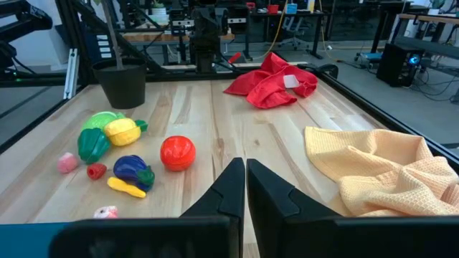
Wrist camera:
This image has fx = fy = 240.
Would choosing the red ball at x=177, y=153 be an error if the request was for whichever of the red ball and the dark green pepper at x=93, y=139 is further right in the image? No.
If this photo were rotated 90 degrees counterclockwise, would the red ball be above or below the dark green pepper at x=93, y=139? Above.
